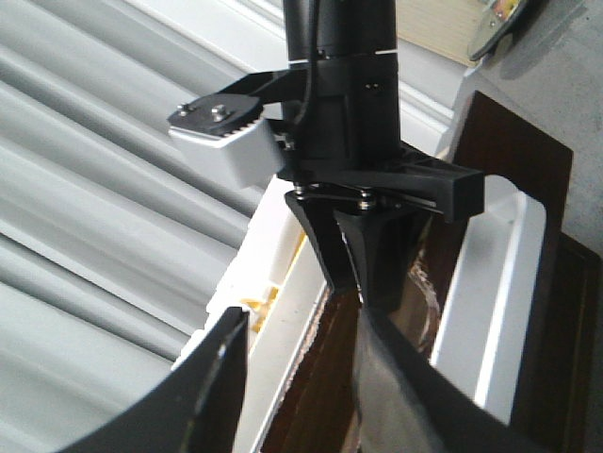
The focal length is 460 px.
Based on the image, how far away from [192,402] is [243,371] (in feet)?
0.073

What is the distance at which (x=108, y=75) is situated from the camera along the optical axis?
3.356ft

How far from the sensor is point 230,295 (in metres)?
0.347

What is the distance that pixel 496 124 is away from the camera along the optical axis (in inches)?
11.50

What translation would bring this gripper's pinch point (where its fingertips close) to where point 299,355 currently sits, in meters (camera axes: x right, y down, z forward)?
(-0.001, 0.059, 0.176)

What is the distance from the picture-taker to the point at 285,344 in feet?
0.972

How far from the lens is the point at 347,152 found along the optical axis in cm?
21.2

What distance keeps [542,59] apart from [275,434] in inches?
27.38

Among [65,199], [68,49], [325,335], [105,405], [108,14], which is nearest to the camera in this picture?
[325,335]

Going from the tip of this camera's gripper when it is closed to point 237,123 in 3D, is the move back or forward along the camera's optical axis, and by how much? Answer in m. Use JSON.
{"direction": "forward", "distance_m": 0.067}

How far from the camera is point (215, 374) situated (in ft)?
0.263

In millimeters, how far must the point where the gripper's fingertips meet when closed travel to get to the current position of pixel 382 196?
114

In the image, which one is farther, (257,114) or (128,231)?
(128,231)

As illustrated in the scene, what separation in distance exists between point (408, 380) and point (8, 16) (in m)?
1.217

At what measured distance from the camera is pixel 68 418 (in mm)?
688

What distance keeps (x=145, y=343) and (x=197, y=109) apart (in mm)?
669

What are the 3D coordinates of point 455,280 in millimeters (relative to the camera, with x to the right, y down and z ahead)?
(76, 36, 232)

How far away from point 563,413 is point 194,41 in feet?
3.652

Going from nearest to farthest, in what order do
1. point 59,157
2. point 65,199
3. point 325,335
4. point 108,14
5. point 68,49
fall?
point 325,335, point 65,199, point 59,157, point 68,49, point 108,14

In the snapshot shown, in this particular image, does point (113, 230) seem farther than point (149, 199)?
No

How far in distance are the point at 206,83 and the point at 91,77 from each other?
24.8 centimetres

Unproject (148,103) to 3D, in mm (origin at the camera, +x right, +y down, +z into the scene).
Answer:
(-337, -228, 1024)

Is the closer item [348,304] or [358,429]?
[358,429]

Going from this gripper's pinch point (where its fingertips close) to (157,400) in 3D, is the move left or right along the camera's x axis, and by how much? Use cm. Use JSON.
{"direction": "left", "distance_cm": 2.2}

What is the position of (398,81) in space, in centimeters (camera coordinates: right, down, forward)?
(4.5, -5.9, 22.0)

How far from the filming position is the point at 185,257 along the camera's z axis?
0.849 metres

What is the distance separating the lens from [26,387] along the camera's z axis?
2.286 ft
